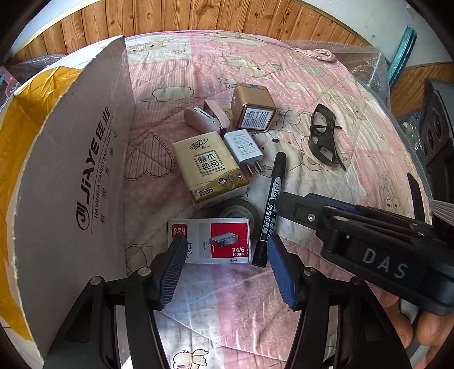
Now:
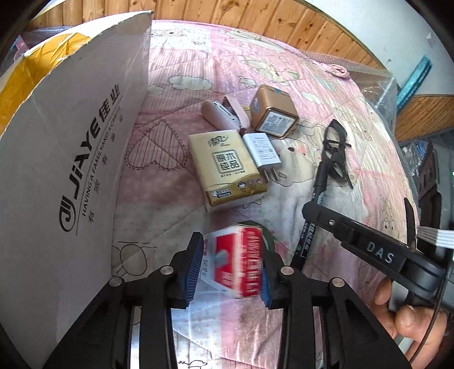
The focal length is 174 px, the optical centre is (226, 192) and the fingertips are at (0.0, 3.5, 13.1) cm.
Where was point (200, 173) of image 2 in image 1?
[184, 175]
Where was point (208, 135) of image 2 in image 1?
[189, 140]
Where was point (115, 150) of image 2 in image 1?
[114, 163]
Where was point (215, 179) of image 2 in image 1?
[197, 179]
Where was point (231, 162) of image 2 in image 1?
[212, 162]
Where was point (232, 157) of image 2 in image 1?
[212, 157]
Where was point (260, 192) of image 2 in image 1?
[241, 185]
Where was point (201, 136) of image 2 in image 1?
[183, 142]
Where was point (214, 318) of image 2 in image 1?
[211, 307]
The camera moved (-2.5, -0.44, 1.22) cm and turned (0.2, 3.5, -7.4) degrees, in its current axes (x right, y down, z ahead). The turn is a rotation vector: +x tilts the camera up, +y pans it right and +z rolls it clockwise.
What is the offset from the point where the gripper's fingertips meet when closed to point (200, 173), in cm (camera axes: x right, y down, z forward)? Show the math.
In image 1: (184, 175)
Lens distortion: small
Without the rotation = (184, 175) rotated by (-0.2, -3.5, 7.4) degrees = (175, 169)
Disparity in x = 175 − 200 = -25 px
Pixels from centre = 175 − 226 = -51 px
Depth = (focal length × move right − pixels from centre × move ahead) / disparity = (174 × (-2.5) − (-51) × 1.22) / (-25) = (-435 − (-62.22)) / (-25) = -372.78 / (-25) = 14.9 cm
Right of the camera = (x − centre x) × depth / focal length = (200 − 226) × 14.9 / 174 = -2.2 cm
Down from the camera = (y − centre y) × depth / focal length = (173 − 192) × 14.9 / 174 = -1.6 cm
Offset = (right, down, depth) − fingertips = (-2.2, -1.6, 14.9) − (0.0, 3.5, 13.1) = (-2.2, -5.1, 1.8) cm
Between the fingers? no
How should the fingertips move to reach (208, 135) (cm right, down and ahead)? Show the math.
In image 1: (189, 140)
Lens distortion: small
Without the rotation = (189, 140) rotated by (-0.2, -3.5, 7.4) degrees = (185, 135)
Disparity in x = 185 − 208 = -23 px
Pixels from centre = 185 − 226 = -41 px
Depth = (focal length × move right − pixels from centre × move ahead) / disparity = (174 × (-2.5) − (-41) × 1.22) / (-23) = (-435 − (-50.02)) / (-23) = -384.98 / (-23) = 16.7 cm
Right of the camera ≈ -1.9 cm
Down from the camera ≈ -5.7 cm
Offset = (right, down, depth) − fingertips = (-1.9, -5.7, 16.7) − (0.0, 3.5, 13.1) = (-1.9, -9.2, 3.6) cm
Between the fingers? no
